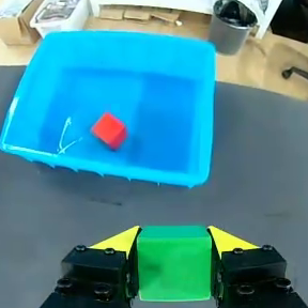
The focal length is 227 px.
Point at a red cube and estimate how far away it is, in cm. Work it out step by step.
Position in the image: (108, 129)
Endpoints: (102, 141), (119, 119)
Size in pixels = √((119 − 102)² + (141 − 119)²) = 28 px
Real size ≈ 3.1 cm
Distance = focal length × real size ÷ size in pixels = 227 × 3.1 ÷ 28 = 25.1 cm
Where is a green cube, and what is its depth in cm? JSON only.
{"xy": [173, 270], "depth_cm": 9.2}
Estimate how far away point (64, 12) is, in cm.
109.0
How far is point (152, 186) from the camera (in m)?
0.260
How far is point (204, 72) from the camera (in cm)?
23.7
